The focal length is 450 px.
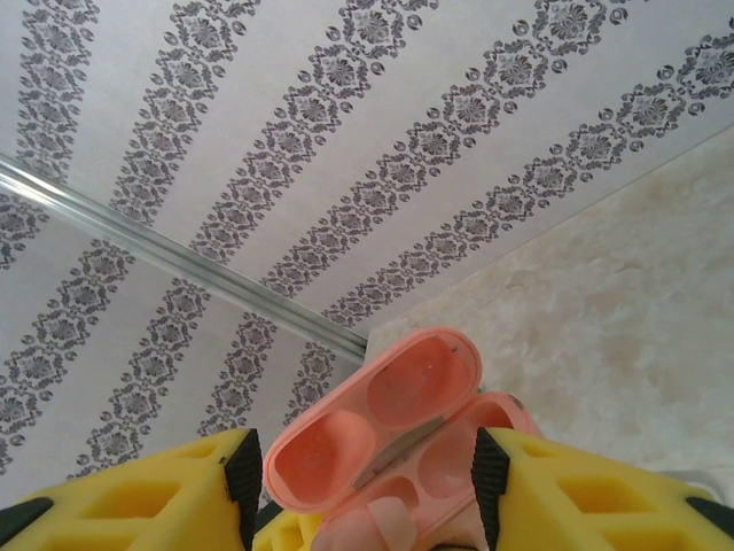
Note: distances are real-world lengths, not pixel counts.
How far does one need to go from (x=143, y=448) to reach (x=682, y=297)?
0.69 meters

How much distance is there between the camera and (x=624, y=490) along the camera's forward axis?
0.219 ft

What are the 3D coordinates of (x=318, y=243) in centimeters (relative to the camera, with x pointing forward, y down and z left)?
(71.4, -5.7, 7.7)

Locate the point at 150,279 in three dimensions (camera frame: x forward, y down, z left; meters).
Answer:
(0.748, -0.001, 0.361)

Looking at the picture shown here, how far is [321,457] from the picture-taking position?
10.8cm

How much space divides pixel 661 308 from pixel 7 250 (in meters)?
0.83

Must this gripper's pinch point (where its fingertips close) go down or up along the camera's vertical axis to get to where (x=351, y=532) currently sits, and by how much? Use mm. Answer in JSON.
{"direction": "down", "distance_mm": 22}

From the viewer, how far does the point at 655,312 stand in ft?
1.40

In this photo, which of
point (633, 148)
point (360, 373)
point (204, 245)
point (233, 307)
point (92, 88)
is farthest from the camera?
point (233, 307)

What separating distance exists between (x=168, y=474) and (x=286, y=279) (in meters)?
0.75

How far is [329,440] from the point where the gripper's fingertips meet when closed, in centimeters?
1.7

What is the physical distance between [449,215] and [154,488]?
57.9cm

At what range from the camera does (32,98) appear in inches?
22.59

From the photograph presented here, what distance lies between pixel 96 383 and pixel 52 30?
1.482 feet

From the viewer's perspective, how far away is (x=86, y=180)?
2.239 feet

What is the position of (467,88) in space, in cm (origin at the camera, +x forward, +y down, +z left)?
(47.2, -20.1, -10.5)

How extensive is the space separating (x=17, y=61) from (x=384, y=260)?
534 mm

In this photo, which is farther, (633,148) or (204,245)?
(204,245)

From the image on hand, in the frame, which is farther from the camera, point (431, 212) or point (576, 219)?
point (431, 212)

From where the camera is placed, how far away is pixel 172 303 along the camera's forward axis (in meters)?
0.75

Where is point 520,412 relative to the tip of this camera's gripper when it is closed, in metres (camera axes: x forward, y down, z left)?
(0.008, -0.005, -0.034)

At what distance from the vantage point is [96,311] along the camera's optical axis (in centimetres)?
68.1

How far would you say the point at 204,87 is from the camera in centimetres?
52.4

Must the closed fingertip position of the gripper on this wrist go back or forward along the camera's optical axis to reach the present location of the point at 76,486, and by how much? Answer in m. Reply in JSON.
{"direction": "back", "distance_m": 0.026}

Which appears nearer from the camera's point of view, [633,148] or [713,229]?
[713,229]

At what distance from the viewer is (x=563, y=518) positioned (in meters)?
0.06

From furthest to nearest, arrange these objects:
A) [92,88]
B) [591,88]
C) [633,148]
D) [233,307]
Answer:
[233,307]
[92,88]
[633,148]
[591,88]
